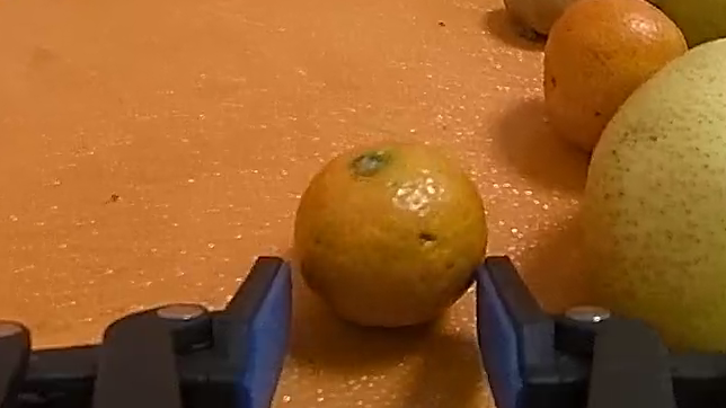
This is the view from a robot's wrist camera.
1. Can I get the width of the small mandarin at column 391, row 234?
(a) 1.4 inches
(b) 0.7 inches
(a) 1.4 inches
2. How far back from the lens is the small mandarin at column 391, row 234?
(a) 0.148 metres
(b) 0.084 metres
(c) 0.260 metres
(a) 0.148 metres
